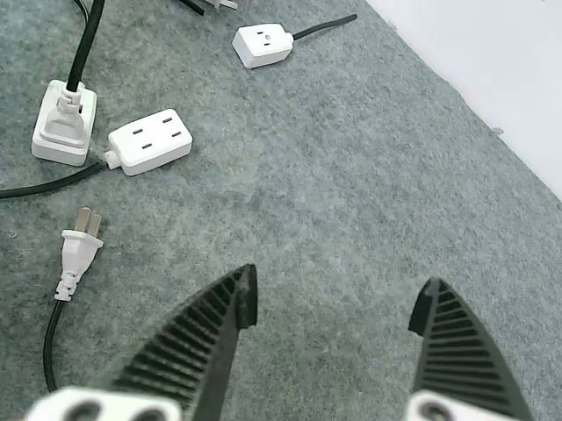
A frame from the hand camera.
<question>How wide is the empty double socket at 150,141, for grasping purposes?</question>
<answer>0.033 m or so.</answer>
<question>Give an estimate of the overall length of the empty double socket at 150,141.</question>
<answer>0.050 m or so.</answer>
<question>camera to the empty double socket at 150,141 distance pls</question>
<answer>Estimated at 0.261 m.</answer>
